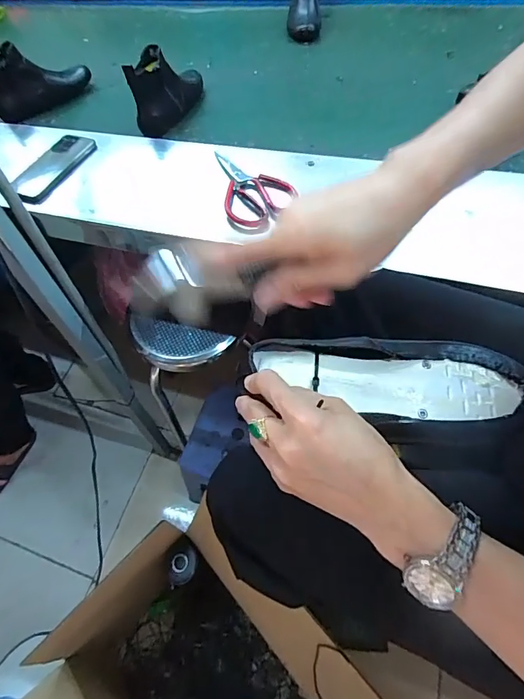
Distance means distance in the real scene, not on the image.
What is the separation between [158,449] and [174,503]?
15.3 centimetres

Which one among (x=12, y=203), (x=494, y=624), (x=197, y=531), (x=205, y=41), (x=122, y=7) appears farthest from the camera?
(x=122, y=7)

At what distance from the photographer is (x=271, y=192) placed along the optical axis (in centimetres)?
68.5

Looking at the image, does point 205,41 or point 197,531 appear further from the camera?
point 205,41

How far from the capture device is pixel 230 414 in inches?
39.53

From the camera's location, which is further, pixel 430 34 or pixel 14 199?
pixel 430 34

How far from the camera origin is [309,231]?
0.816 ft

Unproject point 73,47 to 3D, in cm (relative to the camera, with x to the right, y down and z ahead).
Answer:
(-68.2, -109.7, 134.5)

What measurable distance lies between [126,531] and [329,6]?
1.542 metres

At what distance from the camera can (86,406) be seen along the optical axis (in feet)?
4.194

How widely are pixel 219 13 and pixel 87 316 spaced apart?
40.64 inches

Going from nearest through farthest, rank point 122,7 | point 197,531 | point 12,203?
point 12,203, point 197,531, point 122,7

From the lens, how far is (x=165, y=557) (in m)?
0.853

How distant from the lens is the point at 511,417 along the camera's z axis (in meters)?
0.311

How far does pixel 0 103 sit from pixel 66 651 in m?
1.075

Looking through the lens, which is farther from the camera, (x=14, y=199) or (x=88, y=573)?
(x=88, y=573)

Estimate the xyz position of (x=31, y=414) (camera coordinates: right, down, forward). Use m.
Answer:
(-0.743, 0.198, 1.332)

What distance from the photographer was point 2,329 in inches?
39.05

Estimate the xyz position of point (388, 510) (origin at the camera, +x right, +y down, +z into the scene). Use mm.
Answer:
(75, 93, 260)

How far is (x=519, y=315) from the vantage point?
0.477m

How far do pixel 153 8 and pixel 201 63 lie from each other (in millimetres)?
492

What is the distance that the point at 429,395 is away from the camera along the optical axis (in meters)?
0.313

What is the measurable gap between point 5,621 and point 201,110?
127.9cm
